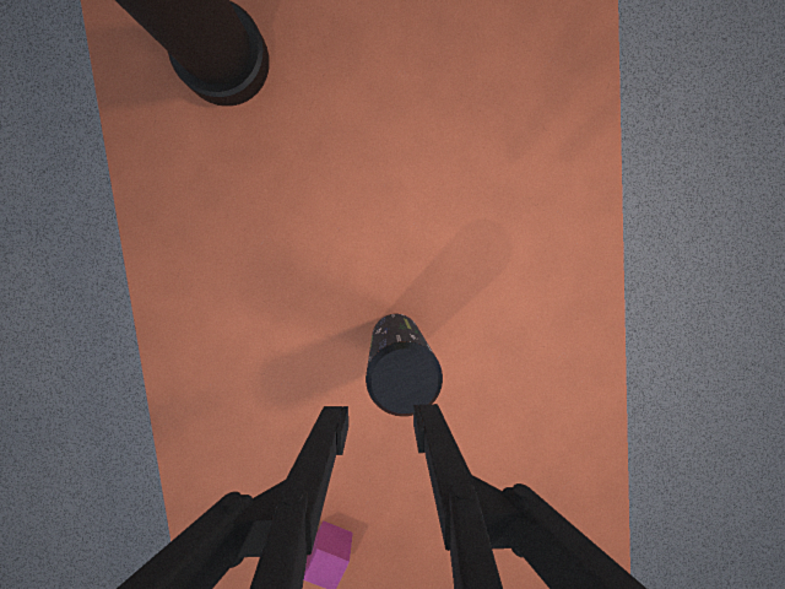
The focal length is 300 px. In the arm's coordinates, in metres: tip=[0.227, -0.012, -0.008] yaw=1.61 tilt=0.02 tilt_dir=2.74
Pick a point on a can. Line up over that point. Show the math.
Can: at (401, 367)
Where the gripper would land: (381, 363)
Offset right in the picture ≈ 0.013 m
Offset up in the picture ≈ -0.004 m
Picture right, in the arm's axes = (cos(yaw), sin(yaw)) = (cos(1.61), sin(1.61)) = (-0.039, 0.999)
Picture up, in the arm's axes = (-sin(yaw), cos(yaw)) = (-0.999, -0.039)
Move = offset right · picture right + offset up · picture up = 0.013 · (-0.039, 0.999) + (-0.004) · (-0.999, -0.039) = (0.003, 0.013) m
New position = tip + move = (0.227, -0.012) + (0.003, 0.013) = (0.230, 0.001) m
Length of the move = √(0.003² + 0.013²) = 0.013 m
Lined up already (within 0.02 m)? 0.013 < 0.02, so yes
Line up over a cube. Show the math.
Cube: at (329, 556)
Where the gripper would land: (381, 363)
Offset right in the picture ≈ -0.056 m
Offset up in the picture ≈ -0.236 m
Picture right, in the arm's axes = (cos(yaw), sin(yaw)) = (cos(1.61), sin(1.61)) = (-0.039, 0.999)
Picture up, in the arm's axes = (-sin(yaw), cos(yaw)) = (-0.999, -0.039)
Move = offset right · picture right + offset up · picture up = -0.056 · (-0.039, 0.999) + (-0.236) · (-0.999, -0.039) = (0.238, -0.047) m
New position = tip + move = (0.227, -0.012) + (0.238, -0.047) = (0.465, -0.059) m
Length of the move = √(0.238² + (-0.047)²) = 0.243 m
Lined up already (within 0.02 m)? 0.243 ≥ 0.02, so no
